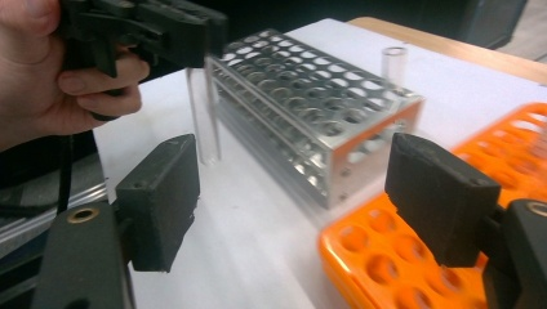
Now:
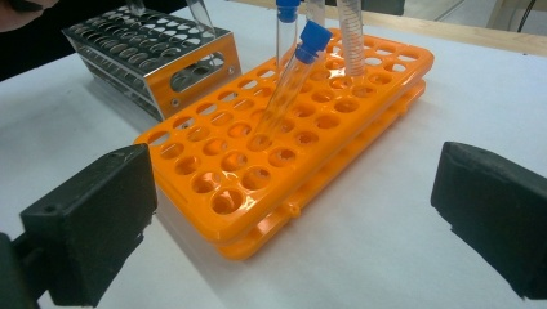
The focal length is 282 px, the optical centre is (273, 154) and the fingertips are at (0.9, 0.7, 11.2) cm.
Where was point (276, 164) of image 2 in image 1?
out of view
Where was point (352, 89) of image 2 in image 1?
out of view
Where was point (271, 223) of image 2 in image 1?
out of view
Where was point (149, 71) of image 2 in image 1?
[327, 135]
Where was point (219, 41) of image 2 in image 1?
[408, 108]
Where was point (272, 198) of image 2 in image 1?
out of view
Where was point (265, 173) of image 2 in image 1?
out of view
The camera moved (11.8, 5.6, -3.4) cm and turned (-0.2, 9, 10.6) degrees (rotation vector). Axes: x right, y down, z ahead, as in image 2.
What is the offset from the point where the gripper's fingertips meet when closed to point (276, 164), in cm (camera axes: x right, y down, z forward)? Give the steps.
In image 1: out of view, so can't triangulate
Estimated depth ≈ 18.2 cm
Right of the camera = (x − centre x) × depth / focal length = (276 − 273) × 18.2 / 282 = 0.2 cm
Down from the camera = (y − centre y) × depth / focal length = (164 − 154) × 18.2 / 282 = 0.6 cm
Offset = (right, down, depth) − fingertips = (0.2, 0.6, 18.2) − (0.9, 0.7, 11.2) = (-0.7, -0.1, 7.0) cm
Is that point where the fingertips would close? no
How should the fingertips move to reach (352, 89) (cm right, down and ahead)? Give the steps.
In image 1: out of view, so can't triangulate
Estimated depth ≈ 22.3 cm
Right of the camera = (x − centre x) × depth / focal length = (352 − 273) × 22.3 / 282 = 6.2 cm
Down from the camera = (y − centre y) × depth / focal length = (89 − 154) × 22.3 / 282 = -5.1 cm
Offset = (right, down, depth) − fingertips = (6.2, -5.1, 22.3) − (0.9, 0.7, 11.2) = (5.3, -5.8, 11.1) cm
Is that point where the fingertips would close? no
